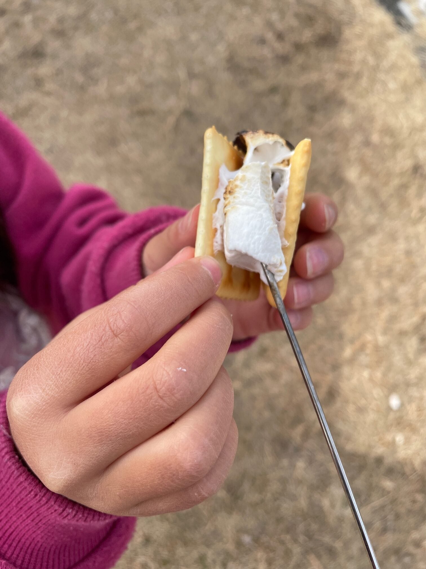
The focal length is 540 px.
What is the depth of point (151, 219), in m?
0.23
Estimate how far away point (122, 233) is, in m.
0.22
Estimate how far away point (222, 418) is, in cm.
14.5
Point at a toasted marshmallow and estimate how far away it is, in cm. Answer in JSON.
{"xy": [254, 204], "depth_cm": 15.8}
